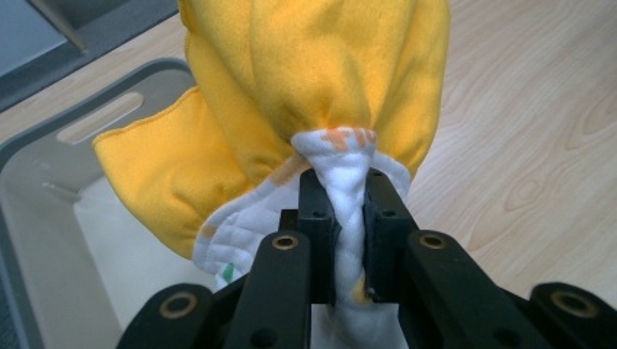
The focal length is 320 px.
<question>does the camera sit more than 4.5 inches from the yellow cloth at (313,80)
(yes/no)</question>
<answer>No</answer>
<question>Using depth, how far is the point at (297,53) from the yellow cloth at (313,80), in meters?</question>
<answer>roughly 0.008 meters</answer>
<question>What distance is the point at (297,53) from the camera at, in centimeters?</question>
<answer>That's 7.5 centimeters.</answer>
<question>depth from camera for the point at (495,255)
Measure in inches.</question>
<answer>The depth is 11.2 inches.</answer>
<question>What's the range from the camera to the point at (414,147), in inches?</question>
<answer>Roughly 4.5 inches from the viewpoint.</answer>
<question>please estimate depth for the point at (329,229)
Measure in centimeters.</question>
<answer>That's 7.7 centimeters.</answer>
